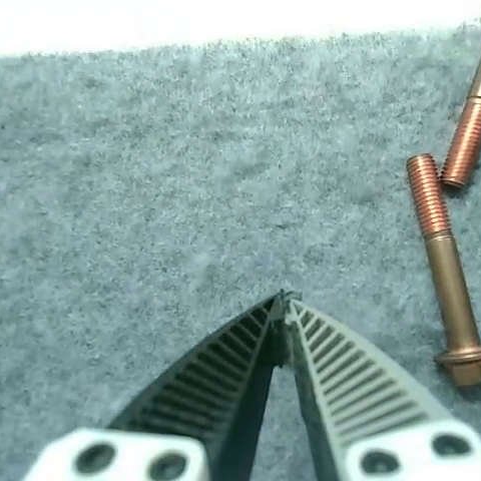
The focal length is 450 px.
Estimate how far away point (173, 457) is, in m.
0.07
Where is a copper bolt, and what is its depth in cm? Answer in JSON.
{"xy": [468, 360], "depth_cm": 13.4}
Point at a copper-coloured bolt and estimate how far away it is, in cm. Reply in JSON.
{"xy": [468, 145], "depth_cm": 14.9}
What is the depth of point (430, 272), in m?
0.15
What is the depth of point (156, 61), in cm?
17.3
